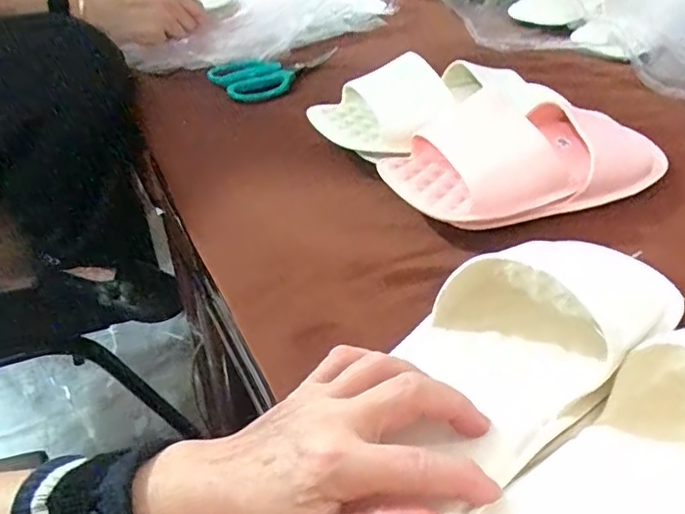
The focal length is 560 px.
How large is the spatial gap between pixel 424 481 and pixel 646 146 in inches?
14.79

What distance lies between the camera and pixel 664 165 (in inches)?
18.84

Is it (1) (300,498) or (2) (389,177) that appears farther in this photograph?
(2) (389,177)

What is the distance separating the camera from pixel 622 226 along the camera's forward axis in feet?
1.434

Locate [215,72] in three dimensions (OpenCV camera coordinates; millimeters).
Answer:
(-138, -201, 608)

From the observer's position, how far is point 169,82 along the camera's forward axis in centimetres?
63.4

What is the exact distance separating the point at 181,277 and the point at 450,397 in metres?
0.660

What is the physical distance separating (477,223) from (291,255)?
1.389 ft

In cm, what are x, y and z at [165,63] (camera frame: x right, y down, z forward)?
(-20.2, -22.1, 63.7)

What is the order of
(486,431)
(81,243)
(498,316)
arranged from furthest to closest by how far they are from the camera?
(81,243) > (498,316) > (486,431)

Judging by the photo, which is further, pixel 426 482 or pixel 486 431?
pixel 486 431

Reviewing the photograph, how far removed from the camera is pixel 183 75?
63.5cm

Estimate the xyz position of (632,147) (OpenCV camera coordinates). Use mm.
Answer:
(241, -91, 464)

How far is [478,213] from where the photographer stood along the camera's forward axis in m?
0.410

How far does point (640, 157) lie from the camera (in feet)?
1.527

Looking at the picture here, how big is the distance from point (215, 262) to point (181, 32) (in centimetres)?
30.4

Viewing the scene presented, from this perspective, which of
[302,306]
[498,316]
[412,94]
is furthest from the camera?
[302,306]

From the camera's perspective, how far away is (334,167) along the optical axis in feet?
1.961

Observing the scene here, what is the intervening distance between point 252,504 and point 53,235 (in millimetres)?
674

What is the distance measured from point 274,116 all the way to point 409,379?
1.215ft

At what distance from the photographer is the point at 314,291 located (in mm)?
894

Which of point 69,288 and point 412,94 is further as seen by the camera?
point 69,288

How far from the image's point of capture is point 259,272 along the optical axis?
83.8cm
